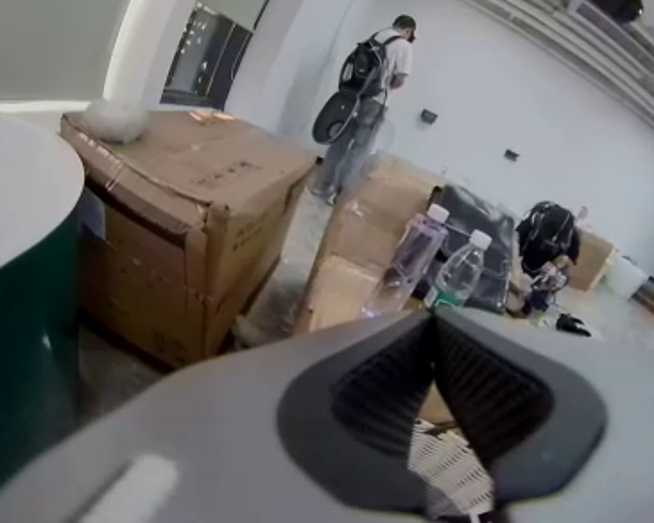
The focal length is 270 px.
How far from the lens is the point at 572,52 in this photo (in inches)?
57.17

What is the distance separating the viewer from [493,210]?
0.593 metres

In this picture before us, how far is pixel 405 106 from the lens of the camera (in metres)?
2.404

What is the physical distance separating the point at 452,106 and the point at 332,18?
1.537m

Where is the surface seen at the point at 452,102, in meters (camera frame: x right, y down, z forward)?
(1.231, -1.629, 2.242)

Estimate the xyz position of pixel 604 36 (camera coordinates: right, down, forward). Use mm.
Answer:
(2397, -1947, 969)

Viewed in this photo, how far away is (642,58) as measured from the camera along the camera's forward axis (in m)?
0.866

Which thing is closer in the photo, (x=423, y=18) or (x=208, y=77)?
(x=208, y=77)

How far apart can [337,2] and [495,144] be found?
2134mm

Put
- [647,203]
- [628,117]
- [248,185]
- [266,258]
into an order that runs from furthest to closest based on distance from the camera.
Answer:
[647,203], [628,117], [266,258], [248,185]

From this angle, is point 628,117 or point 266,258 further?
point 628,117

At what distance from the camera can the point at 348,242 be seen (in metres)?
0.646

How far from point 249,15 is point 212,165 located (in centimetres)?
127.3

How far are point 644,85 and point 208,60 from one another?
4.411 metres

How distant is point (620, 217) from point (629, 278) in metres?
0.876

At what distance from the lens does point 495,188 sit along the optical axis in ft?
8.298

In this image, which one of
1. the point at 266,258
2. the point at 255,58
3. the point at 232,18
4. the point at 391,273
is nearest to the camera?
the point at 391,273

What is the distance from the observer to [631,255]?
2352mm

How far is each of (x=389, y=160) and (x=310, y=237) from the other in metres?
0.832

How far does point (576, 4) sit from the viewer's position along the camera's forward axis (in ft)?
3.019

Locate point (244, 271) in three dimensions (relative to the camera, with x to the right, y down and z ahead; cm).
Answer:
(-19.5, 2.7, 68.7)

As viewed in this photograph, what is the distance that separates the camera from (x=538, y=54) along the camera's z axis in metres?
1.677

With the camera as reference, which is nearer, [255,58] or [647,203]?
[255,58]
